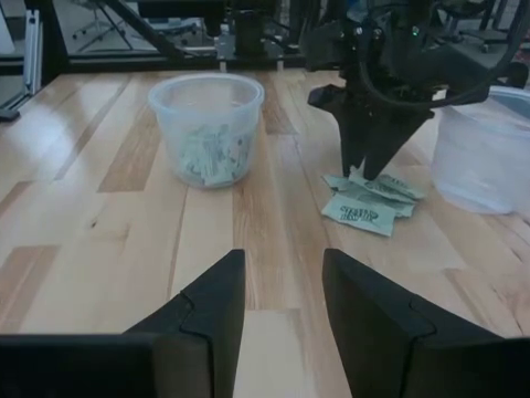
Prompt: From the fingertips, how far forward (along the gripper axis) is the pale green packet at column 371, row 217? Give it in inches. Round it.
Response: Approx. 8 inches.

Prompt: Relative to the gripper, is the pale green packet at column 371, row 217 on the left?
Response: No.

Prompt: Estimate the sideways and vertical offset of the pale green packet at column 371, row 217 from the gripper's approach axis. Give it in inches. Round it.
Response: Right 4 inches and down 3 inches.

